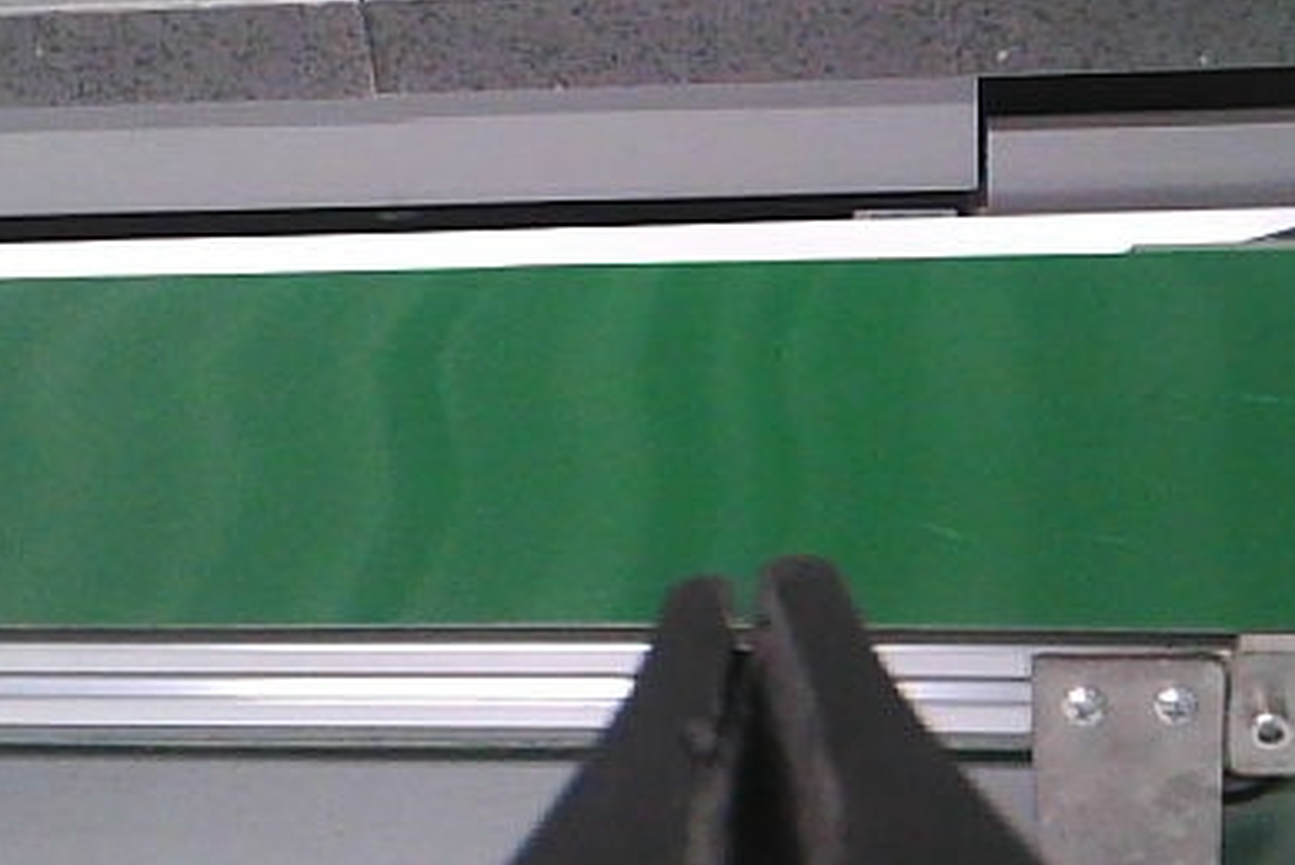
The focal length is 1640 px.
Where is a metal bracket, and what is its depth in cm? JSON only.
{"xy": [1126, 723], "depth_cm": 29.1}
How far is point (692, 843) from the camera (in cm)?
7.9
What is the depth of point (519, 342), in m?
0.402
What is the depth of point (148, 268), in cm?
62.1
